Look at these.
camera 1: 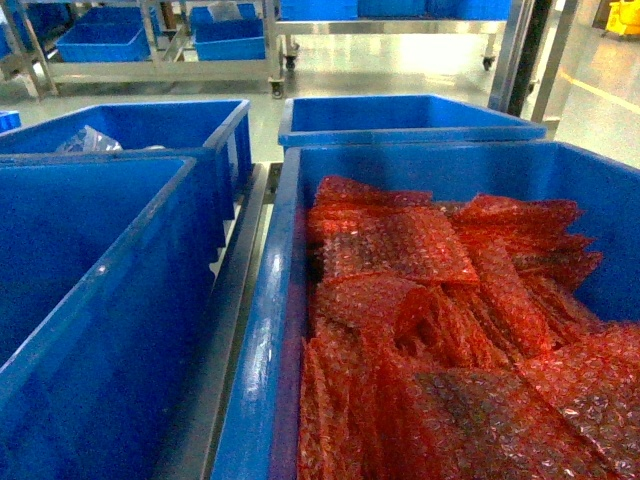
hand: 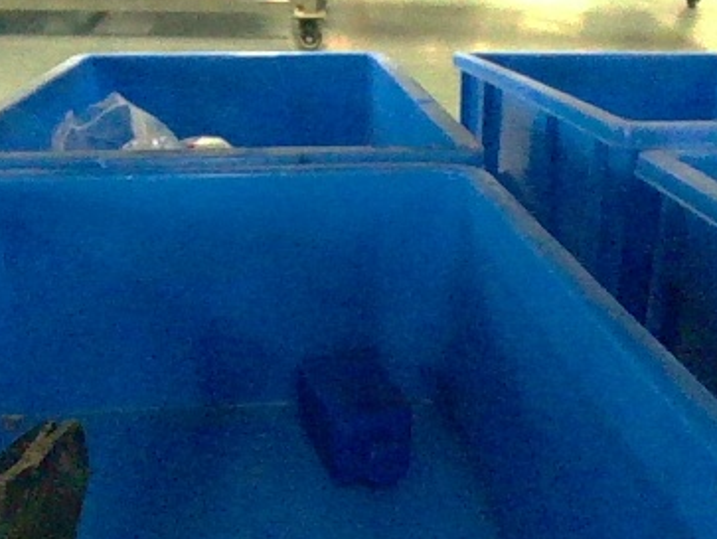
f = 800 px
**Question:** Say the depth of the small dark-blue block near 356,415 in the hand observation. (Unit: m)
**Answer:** Around 0.42m.

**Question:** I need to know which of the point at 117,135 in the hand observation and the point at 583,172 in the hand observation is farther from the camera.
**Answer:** The point at 117,135 in the hand observation.

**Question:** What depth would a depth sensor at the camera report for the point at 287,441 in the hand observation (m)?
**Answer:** Around 0.47m.

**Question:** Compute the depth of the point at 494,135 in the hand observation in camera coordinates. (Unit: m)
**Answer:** Around 0.82m.

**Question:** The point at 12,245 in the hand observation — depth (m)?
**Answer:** Around 0.46m.

